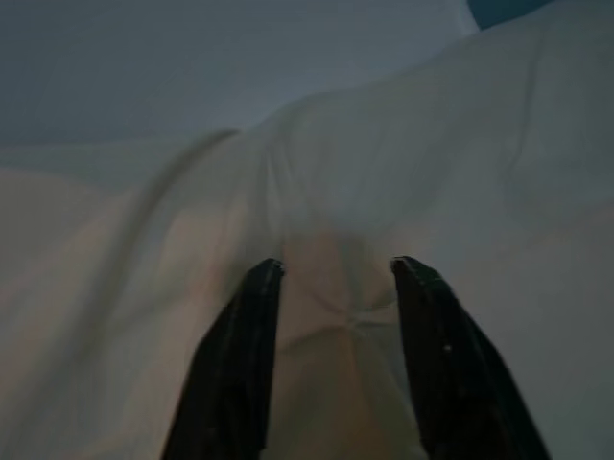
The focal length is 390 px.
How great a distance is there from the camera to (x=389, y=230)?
0.135 m

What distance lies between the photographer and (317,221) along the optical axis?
136 mm

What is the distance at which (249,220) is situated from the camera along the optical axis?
132mm

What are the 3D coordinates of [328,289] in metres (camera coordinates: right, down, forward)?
(0.006, 0.020, 0.132)

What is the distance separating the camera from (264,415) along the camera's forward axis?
0.284 feet

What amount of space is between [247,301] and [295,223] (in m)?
0.054

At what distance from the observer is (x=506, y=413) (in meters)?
0.065

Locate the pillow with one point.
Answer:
(385,172)

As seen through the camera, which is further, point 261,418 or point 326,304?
point 326,304

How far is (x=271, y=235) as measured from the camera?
134 mm

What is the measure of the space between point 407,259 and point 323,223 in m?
0.038

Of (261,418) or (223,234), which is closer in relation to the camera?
(261,418)

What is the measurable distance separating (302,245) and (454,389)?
0.240 ft

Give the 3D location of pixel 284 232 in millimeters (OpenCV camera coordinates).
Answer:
(-9, 1, 135)

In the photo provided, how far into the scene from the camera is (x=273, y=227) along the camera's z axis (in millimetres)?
135

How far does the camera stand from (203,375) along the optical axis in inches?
2.80
